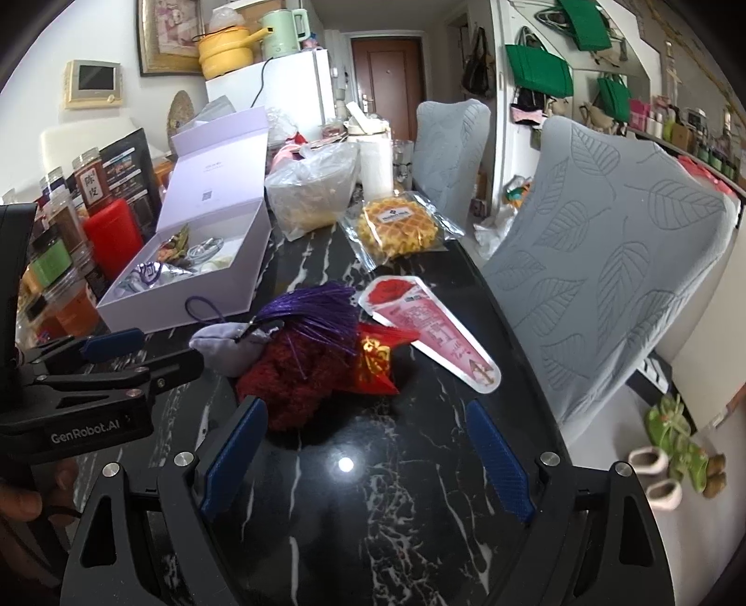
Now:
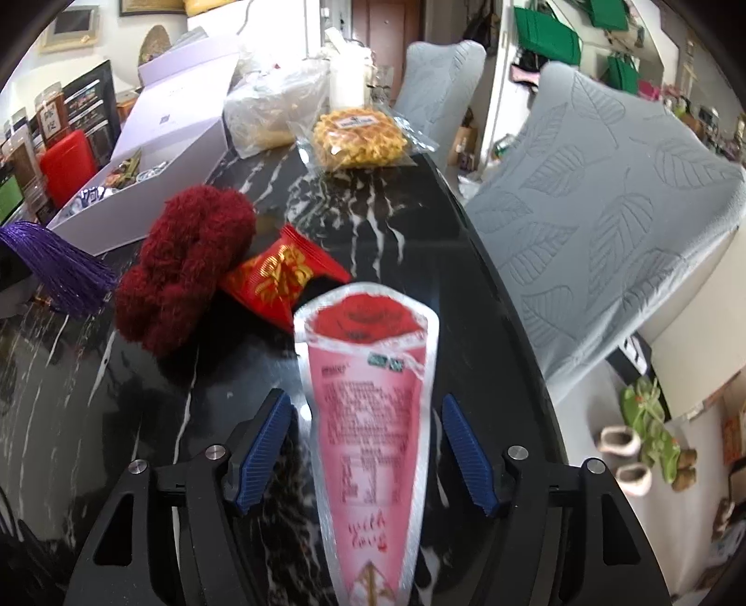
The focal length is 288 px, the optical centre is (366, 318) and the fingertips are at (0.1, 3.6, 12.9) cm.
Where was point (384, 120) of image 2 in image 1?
[418, 211]
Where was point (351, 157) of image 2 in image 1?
[395, 251]
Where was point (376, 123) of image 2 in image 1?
[411, 215]
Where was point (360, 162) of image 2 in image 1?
[402, 254]
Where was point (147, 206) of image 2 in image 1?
[216, 292]
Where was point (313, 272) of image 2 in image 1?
[390, 348]
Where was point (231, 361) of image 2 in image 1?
[329, 429]
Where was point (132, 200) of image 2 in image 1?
[203, 287]
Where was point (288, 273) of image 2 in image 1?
[375, 357]
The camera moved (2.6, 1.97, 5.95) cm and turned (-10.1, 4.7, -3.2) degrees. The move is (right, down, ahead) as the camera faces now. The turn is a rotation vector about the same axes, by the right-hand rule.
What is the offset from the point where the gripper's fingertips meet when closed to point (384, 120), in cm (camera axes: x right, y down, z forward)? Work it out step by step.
In image 1: (418, 211)
Lens distortion: too large to triangulate
Estimated depth ≈ 23.8 cm
Right of the camera ≈ 1.8 cm
Down from the camera ≈ -19.8 cm
From the fingertips = (right, down, depth) − fingertips = (1.8, -19.8, 23.8) − (0.1, 3.6, 12.9) = (1.7, -23.4, 10.9) cm
Is that point where the fingertips would close? no
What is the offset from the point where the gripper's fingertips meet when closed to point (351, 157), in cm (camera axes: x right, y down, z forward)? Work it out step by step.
In image 1: (395, 251)
Lens distortion: too large to triangulate
Estimated depth ≈ 22.9 cm
Right of the camera ≈ -1.3 cm
Down from the camera ≈ -14.4 cm
From the fingertips = (right, down, depth) − fingertips = (-1.3, -14.4, 22.9) − (0.1, 3.6, 12.9) = (-1.4, -18.0, 10.0) cm
Is that point where the fingertips would close? no
